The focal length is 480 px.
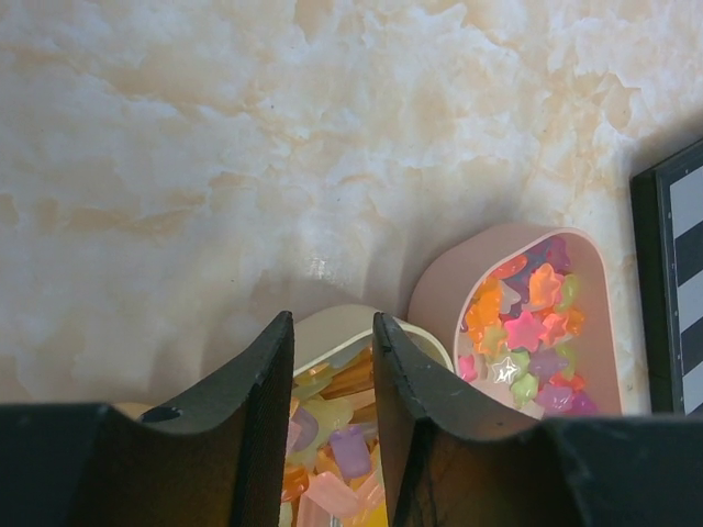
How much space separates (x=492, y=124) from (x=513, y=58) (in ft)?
0.12

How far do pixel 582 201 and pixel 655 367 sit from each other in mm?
151

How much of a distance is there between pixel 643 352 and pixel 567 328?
0.412 ft

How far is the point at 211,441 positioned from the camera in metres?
0.05

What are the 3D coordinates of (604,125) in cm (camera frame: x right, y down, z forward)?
(15.1, -8.2, 28.7)

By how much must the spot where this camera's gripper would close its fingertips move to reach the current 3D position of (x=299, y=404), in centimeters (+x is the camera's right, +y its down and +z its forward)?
(-1.5, 3.6, 3.8)

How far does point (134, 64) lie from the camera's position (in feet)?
0.54

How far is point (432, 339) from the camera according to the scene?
0.20 metres

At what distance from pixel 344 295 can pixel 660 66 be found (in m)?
0.25

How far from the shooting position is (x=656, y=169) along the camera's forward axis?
28.6cm

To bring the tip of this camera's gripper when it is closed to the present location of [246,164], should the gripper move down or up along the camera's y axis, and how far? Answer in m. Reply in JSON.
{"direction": "up", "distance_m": 0.059}

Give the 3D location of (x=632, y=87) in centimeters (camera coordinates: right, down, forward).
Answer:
(17.0, -10.7, 29.2)

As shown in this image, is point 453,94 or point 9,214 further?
point 453,94

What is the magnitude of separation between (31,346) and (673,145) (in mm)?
382

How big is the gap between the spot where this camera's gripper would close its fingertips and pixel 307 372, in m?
0.04

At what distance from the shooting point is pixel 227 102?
182 mm

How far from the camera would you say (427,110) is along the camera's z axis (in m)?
0.23

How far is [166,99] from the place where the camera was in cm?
17.2

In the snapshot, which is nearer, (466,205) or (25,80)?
(25,80)

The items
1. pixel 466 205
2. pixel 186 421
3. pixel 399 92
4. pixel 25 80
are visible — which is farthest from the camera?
pixel 466 205

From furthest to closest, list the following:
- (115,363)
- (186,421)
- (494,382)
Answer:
(494,382), (115,363), (186,421)

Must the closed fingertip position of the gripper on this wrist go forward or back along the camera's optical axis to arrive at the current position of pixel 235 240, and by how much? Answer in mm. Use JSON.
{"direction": "forward", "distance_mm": 44}

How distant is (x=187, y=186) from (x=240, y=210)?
0.075 feet

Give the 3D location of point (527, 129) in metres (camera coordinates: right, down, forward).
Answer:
(0.095, -0.073, 0.258)

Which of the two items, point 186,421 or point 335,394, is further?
point 335,394

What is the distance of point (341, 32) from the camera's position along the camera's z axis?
199mm

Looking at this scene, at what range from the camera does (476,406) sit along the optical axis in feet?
0.26
